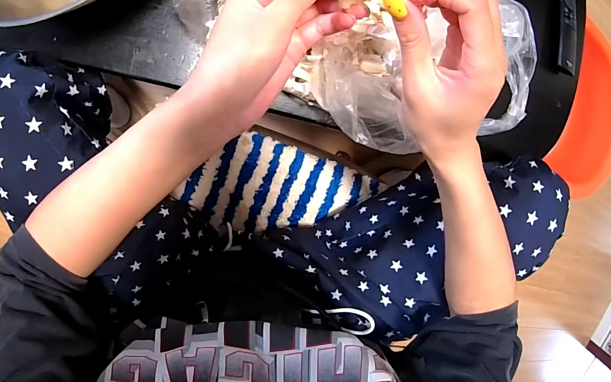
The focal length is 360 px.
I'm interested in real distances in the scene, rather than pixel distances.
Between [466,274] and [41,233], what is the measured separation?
34.5cm

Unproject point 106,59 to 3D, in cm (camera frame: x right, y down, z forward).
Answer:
(-17.4, -12.0, 26.6)

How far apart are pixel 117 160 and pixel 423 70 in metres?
0.18

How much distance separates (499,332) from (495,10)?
269mm

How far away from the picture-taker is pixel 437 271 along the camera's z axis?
34.8 cm

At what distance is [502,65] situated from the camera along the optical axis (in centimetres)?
15.6

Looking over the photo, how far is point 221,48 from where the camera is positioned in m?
0.18

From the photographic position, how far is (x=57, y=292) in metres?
0.21

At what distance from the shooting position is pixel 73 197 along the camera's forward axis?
204 mm

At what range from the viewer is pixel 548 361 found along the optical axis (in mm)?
1513

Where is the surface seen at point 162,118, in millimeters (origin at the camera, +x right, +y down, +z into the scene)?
(-80, -41, 185)

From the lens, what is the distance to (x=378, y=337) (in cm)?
40.6

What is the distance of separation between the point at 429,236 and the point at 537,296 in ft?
3.72

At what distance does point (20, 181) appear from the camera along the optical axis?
0.710 feet

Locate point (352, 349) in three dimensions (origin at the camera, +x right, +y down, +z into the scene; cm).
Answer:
(3.7, 11.8, 24.8)

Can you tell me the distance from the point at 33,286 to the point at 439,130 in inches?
11.76

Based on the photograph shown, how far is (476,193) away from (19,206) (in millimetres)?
364

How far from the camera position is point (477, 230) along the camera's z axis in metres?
0.25
